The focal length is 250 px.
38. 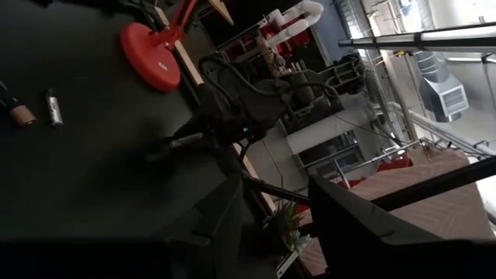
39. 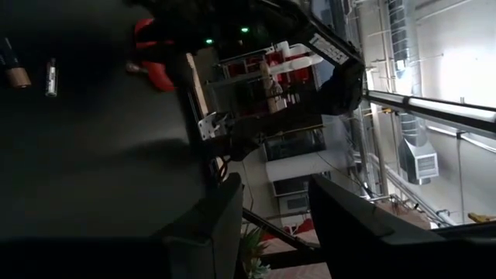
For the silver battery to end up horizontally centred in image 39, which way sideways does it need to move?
right
